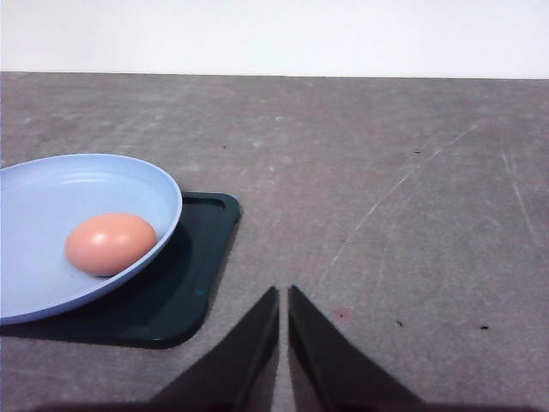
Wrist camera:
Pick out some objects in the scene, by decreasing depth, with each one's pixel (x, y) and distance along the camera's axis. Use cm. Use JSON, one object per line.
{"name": "light blue plate", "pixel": [41, 201], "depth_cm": 34.9}
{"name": "black tray", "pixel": [165, 303], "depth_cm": 26.2}
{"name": "brown egg", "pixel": [105, 245], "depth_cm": 25.8}

